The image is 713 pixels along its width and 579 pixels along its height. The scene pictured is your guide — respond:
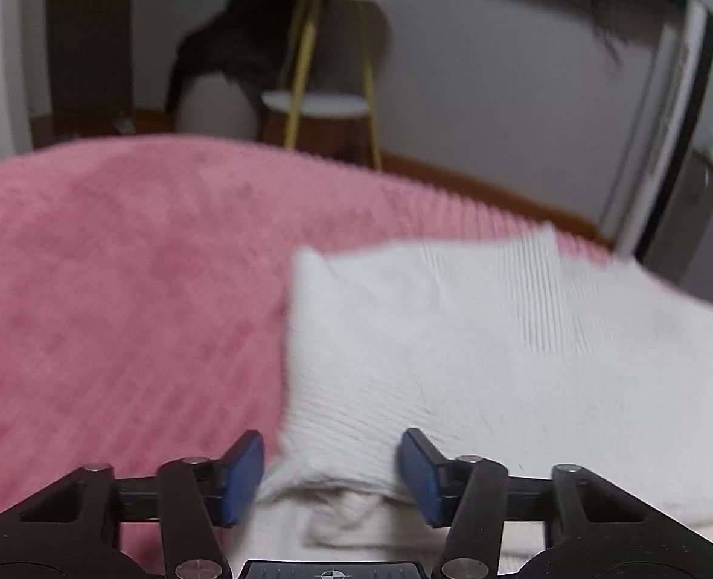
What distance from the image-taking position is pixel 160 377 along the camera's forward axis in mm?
199

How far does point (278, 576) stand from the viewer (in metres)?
0.056

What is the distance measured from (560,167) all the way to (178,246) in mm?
1576

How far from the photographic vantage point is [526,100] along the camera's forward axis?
144.6 centimetres

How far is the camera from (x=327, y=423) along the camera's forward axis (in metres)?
0.169

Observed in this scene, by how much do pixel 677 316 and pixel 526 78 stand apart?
4.614ft

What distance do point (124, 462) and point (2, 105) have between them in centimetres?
127.5

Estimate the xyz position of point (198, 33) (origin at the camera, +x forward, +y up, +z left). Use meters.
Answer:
(1.422, 0.977, 0.570)

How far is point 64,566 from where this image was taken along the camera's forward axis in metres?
0.049

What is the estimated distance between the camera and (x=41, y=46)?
2023 millimetres

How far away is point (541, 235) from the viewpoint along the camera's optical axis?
0.305 metres

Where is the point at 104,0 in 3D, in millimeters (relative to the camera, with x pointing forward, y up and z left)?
(1770, 1604, 1304)

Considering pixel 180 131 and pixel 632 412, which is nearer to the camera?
pixel 632 412

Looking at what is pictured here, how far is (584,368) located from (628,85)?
1.515m

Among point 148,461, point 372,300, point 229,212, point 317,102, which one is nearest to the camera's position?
point 148,461

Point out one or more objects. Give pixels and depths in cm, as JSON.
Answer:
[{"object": "pink bedspread", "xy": [58, 294], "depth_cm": 23.4}, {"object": "white ribbed knit garment", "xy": [481, 343], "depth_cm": 23.6}]

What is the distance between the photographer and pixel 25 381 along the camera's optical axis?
0.594ft

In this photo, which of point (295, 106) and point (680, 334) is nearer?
point (680, 334)
